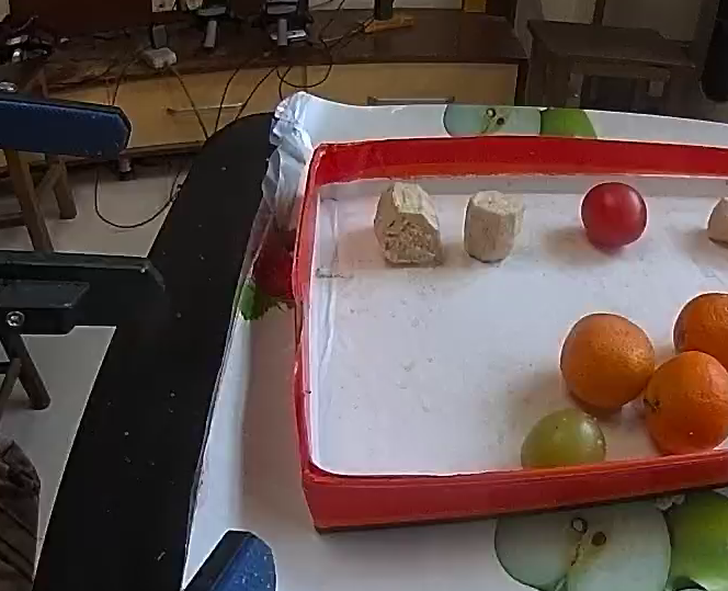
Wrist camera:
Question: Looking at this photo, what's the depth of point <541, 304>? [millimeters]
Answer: about 282 millimeters

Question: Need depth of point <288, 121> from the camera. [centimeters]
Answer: about 37.8 centimeters

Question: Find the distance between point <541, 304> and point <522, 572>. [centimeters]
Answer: about 12.6 centimeters

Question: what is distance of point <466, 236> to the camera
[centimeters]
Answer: about 30.3 centimeters

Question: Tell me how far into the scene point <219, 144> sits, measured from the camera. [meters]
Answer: about 0.408 meters

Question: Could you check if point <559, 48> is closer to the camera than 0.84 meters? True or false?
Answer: false

